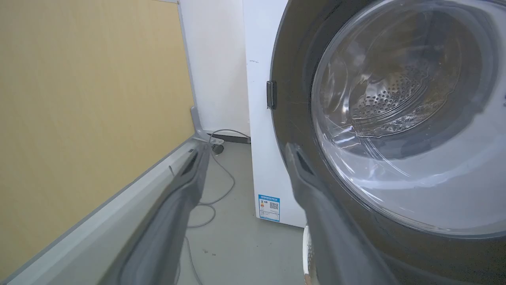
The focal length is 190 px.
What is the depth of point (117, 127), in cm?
71.9
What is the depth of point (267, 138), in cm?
49.7
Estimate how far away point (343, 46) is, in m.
0.366
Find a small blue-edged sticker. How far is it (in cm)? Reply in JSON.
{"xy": [267, 202], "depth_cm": 61.0}
